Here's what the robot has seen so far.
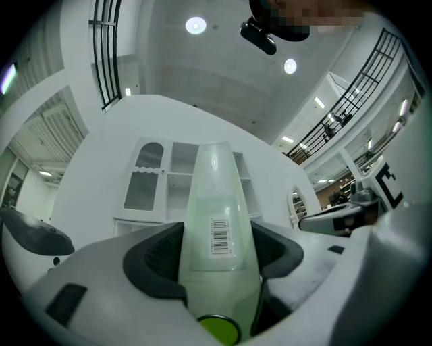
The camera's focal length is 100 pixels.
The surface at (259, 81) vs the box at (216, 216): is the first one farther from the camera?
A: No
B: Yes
B

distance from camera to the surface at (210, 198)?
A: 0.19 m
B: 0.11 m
B

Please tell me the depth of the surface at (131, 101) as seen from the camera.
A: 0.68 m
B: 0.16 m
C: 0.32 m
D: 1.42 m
D

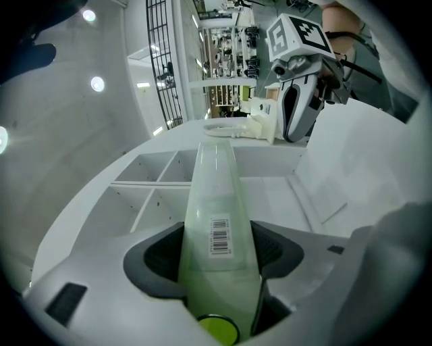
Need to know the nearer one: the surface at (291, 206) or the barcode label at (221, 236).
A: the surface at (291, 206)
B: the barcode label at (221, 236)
B

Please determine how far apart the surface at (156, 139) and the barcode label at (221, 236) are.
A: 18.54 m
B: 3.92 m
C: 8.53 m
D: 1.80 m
D

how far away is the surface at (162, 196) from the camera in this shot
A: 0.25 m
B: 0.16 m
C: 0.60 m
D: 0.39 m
D

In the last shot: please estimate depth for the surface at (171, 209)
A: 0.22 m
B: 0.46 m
B

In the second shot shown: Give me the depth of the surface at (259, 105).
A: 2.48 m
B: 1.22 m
B

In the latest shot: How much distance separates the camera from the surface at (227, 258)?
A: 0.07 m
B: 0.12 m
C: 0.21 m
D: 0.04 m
A

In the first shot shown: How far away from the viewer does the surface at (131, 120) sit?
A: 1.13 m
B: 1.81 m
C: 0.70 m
A

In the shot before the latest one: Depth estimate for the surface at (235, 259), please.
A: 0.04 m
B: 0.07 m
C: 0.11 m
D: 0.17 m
B

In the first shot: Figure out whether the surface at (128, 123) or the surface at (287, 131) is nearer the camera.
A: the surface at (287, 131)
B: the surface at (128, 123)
B

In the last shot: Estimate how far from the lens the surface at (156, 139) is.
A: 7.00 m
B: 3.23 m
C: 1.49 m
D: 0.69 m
C

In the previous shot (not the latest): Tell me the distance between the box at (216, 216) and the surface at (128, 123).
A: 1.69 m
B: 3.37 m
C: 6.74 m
A

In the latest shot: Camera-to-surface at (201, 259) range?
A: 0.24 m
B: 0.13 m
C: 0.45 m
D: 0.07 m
D

